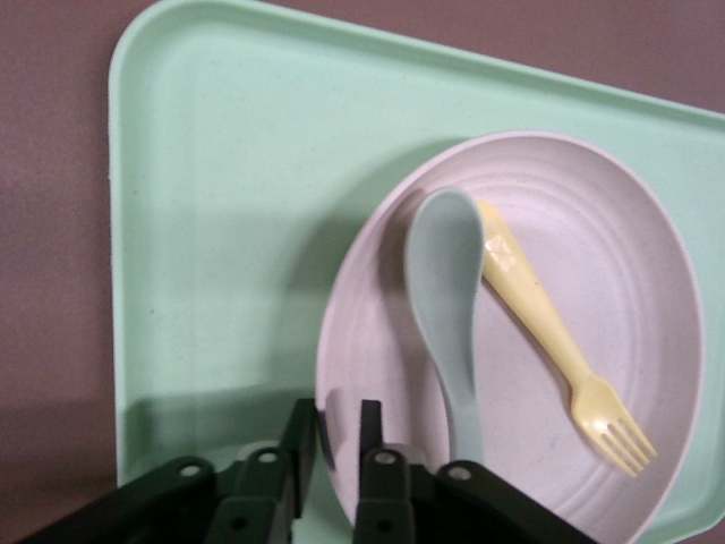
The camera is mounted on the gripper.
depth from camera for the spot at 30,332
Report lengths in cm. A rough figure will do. 14
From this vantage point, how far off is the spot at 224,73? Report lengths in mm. 151
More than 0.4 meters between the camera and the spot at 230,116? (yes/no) No.
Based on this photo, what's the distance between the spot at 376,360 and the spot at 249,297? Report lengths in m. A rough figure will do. 0.06
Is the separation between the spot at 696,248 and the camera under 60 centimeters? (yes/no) Yes.
